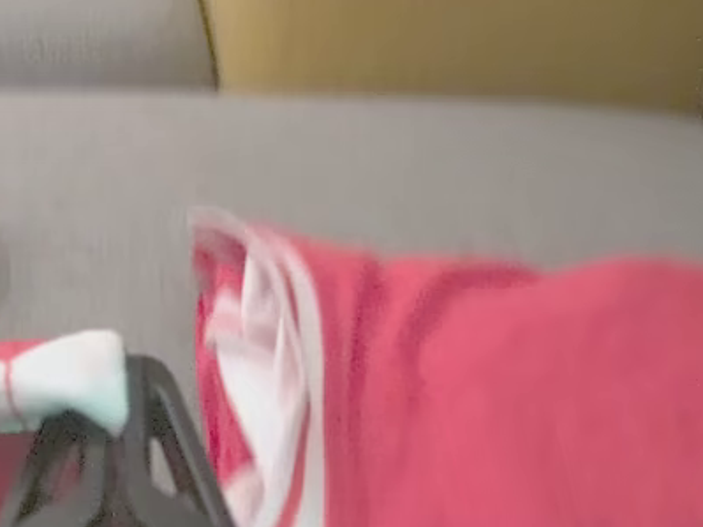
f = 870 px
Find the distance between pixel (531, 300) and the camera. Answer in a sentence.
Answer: I'd estimate 27.5 centimeters.
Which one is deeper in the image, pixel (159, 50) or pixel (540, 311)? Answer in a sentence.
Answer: Pixel (159, 50) is farther.
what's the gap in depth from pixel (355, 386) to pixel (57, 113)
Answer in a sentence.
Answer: I'd say 15.8 centimeters.
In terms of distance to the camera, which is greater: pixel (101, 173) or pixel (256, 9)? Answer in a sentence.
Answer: The more distant is pixel (256, 9).
